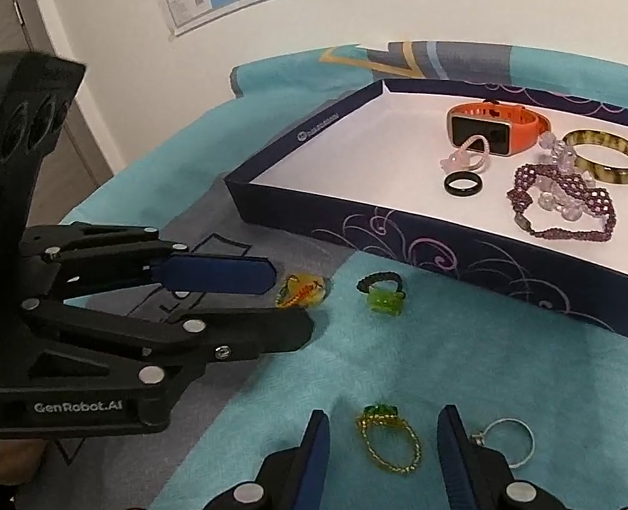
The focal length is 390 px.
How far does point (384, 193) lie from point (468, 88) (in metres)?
0.135

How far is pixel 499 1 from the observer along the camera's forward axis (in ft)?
0.949

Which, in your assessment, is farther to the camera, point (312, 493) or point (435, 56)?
point (435, 56)

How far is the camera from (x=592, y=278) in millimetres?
109

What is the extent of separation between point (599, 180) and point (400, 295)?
150 mm

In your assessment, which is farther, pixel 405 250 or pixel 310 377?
pixel 405 250

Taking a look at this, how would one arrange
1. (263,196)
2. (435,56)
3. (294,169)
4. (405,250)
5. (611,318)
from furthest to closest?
(435,56) → (294,169) → (263,196) → (405,250) → (611,318)

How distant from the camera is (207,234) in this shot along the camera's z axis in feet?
0.841

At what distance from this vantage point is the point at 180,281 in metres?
0.174

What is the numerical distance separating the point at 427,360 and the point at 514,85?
0.313 meters

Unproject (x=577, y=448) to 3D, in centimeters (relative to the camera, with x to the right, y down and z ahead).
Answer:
(8.2, 5.9, 9.1)

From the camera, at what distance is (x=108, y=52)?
87.3 centimetres

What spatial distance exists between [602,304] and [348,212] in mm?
116

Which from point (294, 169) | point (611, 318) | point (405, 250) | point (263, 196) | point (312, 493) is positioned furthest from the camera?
point (294, 169)

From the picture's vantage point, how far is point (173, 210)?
30.7 centimetres

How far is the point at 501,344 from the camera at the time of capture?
0.130 metres

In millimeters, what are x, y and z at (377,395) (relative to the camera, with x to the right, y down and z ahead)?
(22, 50, 132)

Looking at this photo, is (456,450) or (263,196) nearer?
(456,450)

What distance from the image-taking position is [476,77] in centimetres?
34.1

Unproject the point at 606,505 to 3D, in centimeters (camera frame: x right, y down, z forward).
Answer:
(8.5, 7.2, 7.2)

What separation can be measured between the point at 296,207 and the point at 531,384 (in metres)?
0.140

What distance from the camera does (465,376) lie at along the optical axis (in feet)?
0.412

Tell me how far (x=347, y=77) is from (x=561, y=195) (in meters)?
0.352
